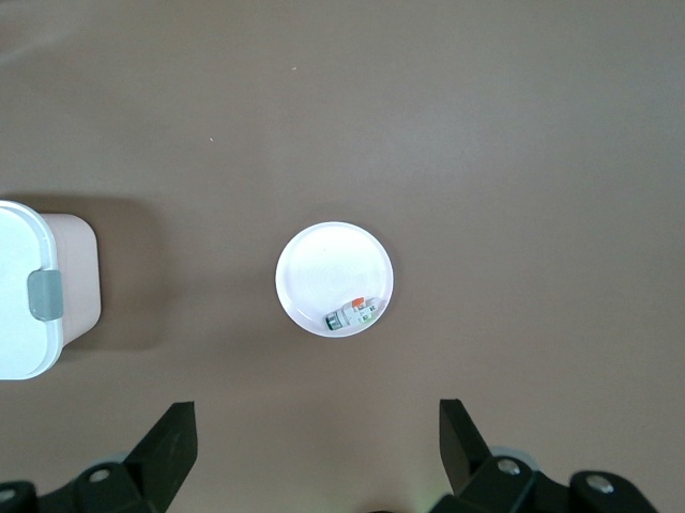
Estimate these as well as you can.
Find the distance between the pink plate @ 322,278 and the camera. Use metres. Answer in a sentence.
The pink plate @ 322,278 sits 0.666 m from the camera.

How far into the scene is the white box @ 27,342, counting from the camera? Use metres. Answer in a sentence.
Relative to the camera, the white box @ 27,342 sits at a depth of 0.533 m.

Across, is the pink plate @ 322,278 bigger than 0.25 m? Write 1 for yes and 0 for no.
0

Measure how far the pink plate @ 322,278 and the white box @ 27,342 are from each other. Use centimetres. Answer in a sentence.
Taking depth into account, the pink plate @ 322,278 and the white box @ 27,342 are 40.8 cm apart.

